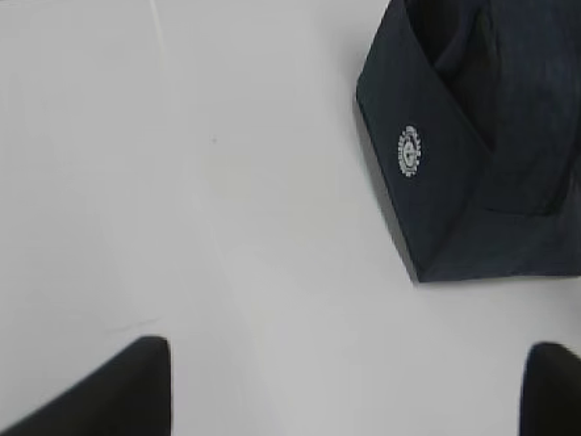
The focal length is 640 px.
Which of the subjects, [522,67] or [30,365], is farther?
[30,365]

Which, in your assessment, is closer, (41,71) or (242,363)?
(242,363)

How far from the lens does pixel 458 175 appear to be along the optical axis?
14.90 inches

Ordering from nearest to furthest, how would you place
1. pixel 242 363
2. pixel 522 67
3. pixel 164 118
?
1. pixel 522 67
2. pixel 242 363
3. pixel 164 118

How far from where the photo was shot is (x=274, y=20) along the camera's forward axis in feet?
2.154

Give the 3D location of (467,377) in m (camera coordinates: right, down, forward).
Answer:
(0.107, 0.097, 0.391)

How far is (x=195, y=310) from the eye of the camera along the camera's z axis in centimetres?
42.4

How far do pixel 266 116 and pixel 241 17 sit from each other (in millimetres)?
160

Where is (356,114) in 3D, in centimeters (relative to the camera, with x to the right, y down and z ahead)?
(5.8, -9.0, 55.6)

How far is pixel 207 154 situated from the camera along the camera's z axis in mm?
523

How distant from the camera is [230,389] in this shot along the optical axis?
38.8 centimetres

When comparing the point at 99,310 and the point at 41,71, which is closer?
the point at 99,310

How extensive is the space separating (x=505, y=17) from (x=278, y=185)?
225 mm

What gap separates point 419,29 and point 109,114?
27.3 centimetres

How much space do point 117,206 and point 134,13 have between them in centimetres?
26.7

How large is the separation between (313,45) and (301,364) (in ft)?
1.131

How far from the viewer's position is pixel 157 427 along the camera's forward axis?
113mm

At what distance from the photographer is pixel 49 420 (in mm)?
88

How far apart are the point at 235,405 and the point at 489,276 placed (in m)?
0.184

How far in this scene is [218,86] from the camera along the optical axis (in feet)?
1.912

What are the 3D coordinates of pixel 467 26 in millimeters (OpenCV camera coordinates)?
(99, -108, 356)

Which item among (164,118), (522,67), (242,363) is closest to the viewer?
(522,67)

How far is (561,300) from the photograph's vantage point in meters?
0.427
